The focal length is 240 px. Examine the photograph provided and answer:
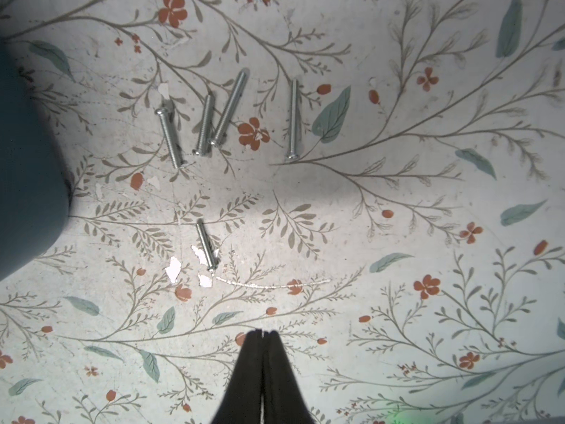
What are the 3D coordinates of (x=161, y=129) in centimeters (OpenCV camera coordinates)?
(-7.6, -4.8, 14.2)

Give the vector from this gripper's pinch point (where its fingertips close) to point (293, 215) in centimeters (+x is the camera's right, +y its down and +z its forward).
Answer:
(1.3, -4.7, 6.9)

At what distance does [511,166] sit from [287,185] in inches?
5.95

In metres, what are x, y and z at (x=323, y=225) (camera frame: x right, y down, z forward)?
(0.028, 0.009, 0.169)

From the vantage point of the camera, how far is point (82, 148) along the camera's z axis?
140mm

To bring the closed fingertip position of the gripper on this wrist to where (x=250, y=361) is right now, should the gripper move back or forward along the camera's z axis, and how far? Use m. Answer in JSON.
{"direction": "back", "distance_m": 0.019}

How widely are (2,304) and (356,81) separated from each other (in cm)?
28.6

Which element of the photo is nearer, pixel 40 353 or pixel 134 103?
pixel 134 103

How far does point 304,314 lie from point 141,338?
0.13 m

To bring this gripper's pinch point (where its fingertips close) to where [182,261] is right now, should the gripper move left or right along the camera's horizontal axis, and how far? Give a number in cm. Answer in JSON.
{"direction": "left", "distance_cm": 6.5}

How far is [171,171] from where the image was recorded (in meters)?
0.15

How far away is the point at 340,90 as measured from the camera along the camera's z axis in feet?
0.48

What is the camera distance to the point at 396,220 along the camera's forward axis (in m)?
0.17

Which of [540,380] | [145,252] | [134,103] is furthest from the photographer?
[540,380]

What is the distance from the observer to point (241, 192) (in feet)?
0.52

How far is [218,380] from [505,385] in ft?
0.80

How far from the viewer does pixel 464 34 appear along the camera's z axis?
14.7 centimetres

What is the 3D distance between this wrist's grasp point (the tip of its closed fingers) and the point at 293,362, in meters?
0.12

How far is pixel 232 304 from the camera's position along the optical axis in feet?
0.58

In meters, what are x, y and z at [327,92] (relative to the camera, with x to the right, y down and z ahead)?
(0.027, -0.068, 0.147)

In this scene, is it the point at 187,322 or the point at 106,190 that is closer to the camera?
the point at 106,190

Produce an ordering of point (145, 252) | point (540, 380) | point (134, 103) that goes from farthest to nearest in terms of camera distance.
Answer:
point (540, 380) → point (145, 252) → point (134, 103)

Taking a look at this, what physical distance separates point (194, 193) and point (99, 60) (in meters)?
0.09

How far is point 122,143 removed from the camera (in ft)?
0.46

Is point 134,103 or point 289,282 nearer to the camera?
point 134,103

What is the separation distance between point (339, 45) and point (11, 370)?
0.33 meters

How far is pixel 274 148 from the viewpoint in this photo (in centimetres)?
15.2
